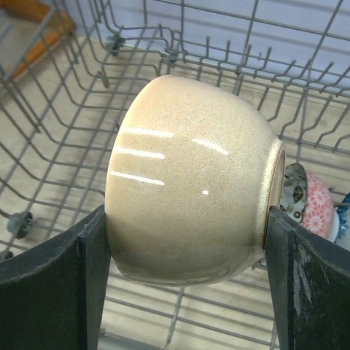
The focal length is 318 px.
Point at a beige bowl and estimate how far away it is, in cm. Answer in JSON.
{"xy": [192, 182], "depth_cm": 12.5}
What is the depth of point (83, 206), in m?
0.43
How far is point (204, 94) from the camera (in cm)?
14.4
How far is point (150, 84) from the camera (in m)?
0.14
